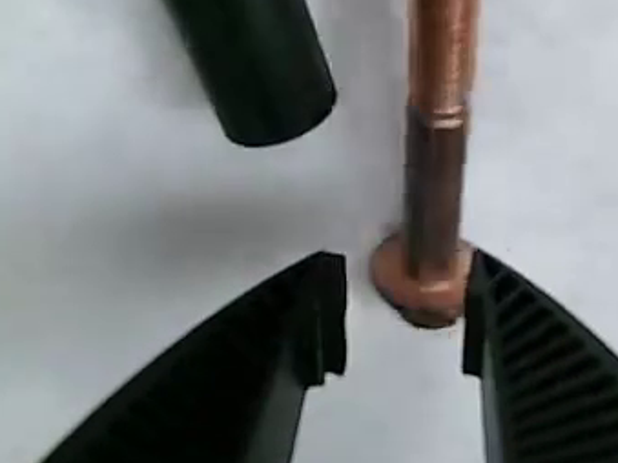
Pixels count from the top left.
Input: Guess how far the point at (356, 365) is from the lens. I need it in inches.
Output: Maybe 6.8in.
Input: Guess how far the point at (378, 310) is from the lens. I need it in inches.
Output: Maybe 6.4in.
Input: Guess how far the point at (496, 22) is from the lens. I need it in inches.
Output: Maybe 5.0in.
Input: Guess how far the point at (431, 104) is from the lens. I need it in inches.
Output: Maybe 4.6in.
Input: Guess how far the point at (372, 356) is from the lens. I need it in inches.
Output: Maybe 6.7in.
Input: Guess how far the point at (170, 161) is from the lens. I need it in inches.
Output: Maybe 5.5in.
